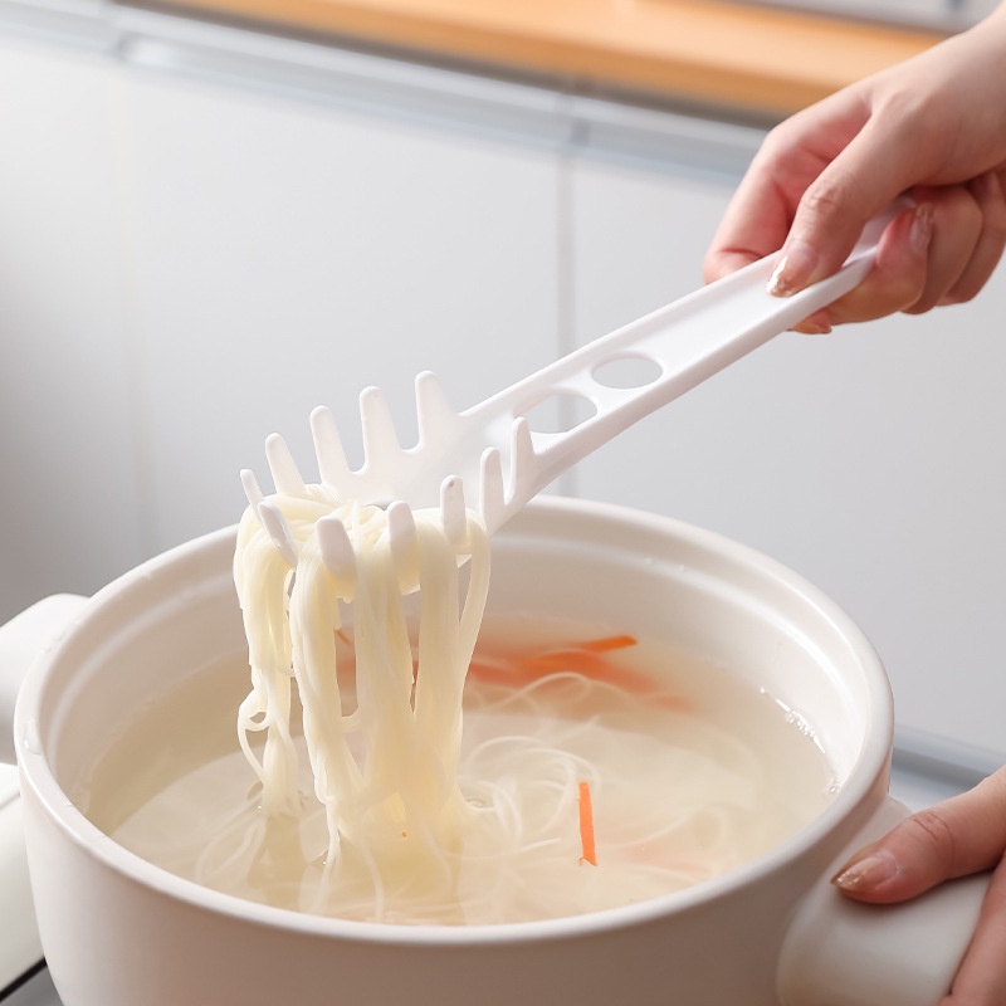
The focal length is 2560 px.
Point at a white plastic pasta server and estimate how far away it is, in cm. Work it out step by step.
Pixel: (503, 416)
Edges: (267, 527), (900, 205)
Size in the image = sqrt((900 - 267)^2 + (527 - 205)^2) = 710 px
Actual size ≈ 20.1 cm
Depth = focal length * actual size / size in the image = 2560 * 20.1 / 710 = 72.5 cm
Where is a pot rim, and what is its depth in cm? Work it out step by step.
Pixel: (504, 931)
Edges: (45, 805), (888, 742)
Size in the image = sqrt((888 - 45)^2 + (805 - 742)^2) = 845 px
Actual size ≈ 19.4 cm
Depth = focal length * actual size / size in the image = 2560 * 19.4 / 845 = 58.8 cm
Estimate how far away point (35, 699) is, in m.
0.63
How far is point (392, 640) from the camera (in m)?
0.71
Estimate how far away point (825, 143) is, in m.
0.96
